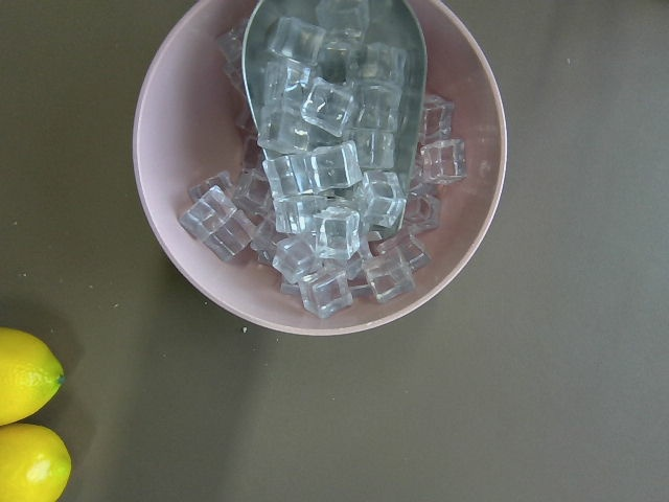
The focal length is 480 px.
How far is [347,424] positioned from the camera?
365 millimetres

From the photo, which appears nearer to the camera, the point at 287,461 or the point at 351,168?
the point at 351,168

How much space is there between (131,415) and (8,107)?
25.1cm

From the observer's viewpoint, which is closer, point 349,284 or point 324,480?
point 349,284

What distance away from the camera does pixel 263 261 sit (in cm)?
32.2

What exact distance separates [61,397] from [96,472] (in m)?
0.06

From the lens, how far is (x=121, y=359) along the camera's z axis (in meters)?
0.37

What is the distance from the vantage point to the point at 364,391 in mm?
364

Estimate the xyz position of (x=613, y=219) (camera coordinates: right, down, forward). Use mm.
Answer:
(203, -22, 351)

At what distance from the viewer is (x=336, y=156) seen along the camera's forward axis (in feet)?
0.85

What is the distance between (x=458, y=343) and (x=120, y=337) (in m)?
0.26

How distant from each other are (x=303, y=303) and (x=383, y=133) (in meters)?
0.11

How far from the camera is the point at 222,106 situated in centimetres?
31.9

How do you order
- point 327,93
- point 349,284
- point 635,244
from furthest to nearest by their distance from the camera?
point 635,244 > point 349,284 > point 327,93

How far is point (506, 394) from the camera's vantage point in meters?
0.36

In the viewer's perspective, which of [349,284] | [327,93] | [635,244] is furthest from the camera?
[635,244]

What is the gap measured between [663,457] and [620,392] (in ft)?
0.20

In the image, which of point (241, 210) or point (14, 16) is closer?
point (241, 210)

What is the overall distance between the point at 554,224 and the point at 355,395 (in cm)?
19.4

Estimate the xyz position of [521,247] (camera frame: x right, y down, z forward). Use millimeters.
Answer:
(137, -1, 354)

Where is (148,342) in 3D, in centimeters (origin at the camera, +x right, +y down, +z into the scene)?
(-14.1, 7.1, 36.6)

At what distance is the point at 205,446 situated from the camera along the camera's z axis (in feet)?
1.21

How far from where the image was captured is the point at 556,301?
1.167ft
